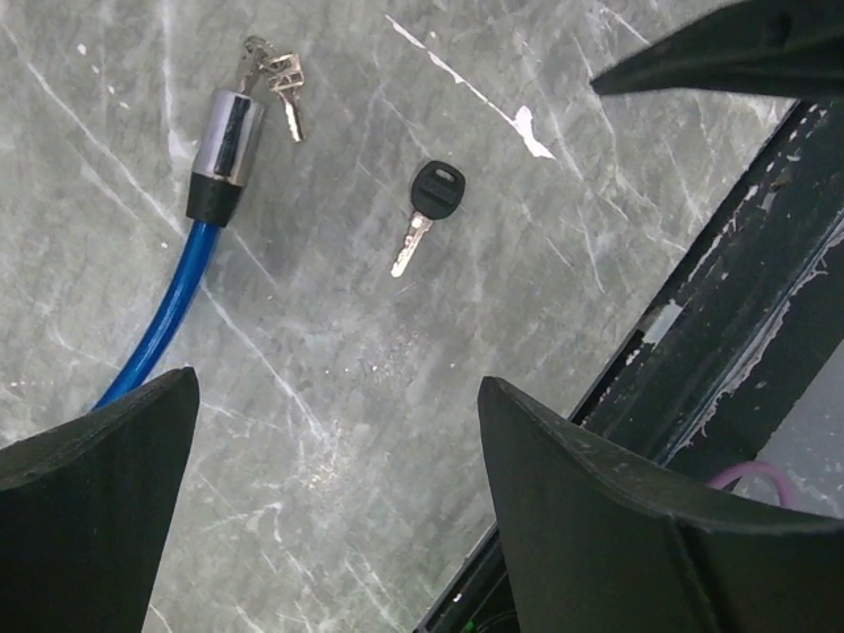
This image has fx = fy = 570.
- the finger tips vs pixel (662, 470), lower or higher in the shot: higher
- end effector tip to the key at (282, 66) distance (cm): 19
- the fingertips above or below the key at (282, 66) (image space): below
